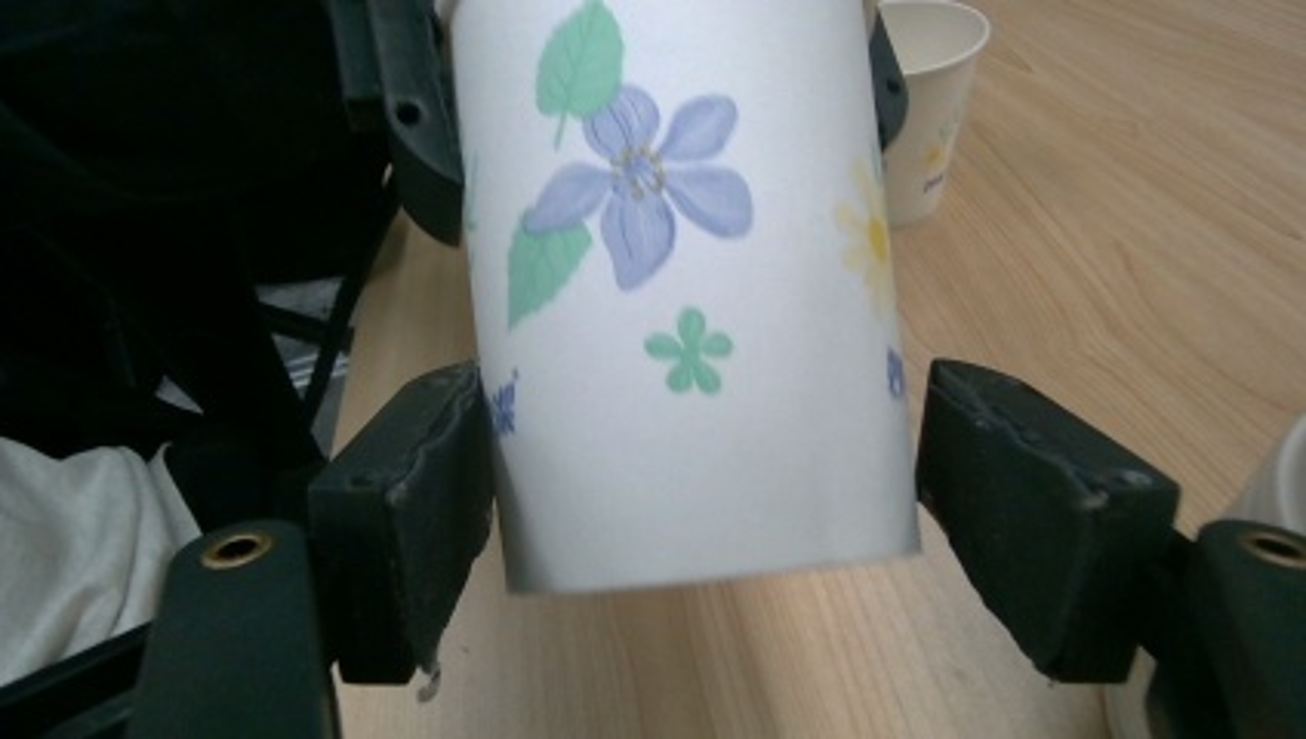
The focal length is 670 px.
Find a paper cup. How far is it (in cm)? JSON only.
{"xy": [679, 235], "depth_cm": 8.5}
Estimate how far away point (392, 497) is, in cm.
6.5
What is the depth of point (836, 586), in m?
0.209
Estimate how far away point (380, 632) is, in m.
0.068
